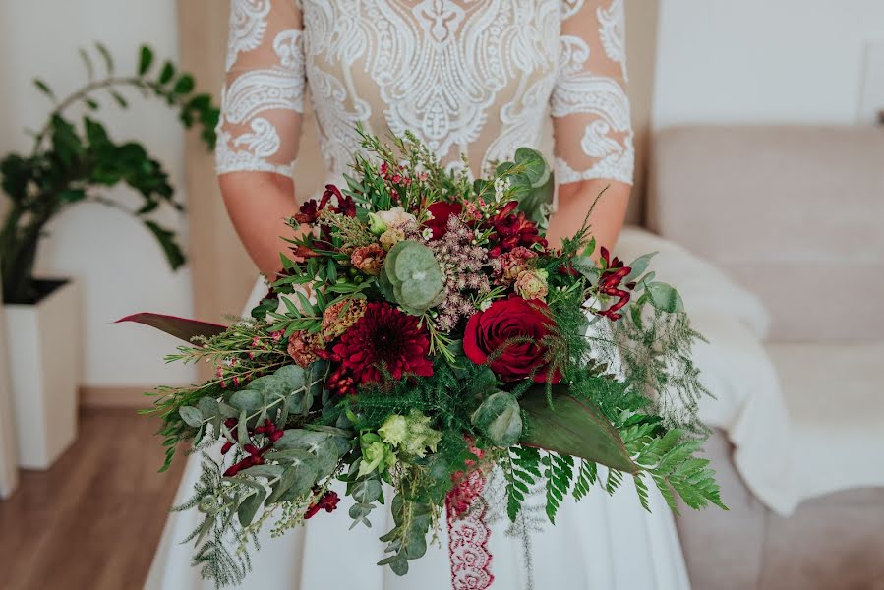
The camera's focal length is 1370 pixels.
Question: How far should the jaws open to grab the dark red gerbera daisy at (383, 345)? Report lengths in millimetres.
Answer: 81 millimetres wide.

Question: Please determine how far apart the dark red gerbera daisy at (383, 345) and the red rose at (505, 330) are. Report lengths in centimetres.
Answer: Around 10.3 centimetres, point to point.

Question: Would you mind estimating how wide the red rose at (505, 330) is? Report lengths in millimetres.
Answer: 68 millimetres

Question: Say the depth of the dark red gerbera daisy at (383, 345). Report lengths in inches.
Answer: Approximately 45.3 inches.

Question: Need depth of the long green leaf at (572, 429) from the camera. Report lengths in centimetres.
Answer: Depth: 113.8 centimetres.

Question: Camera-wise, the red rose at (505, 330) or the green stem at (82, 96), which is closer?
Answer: The red rose, I think.

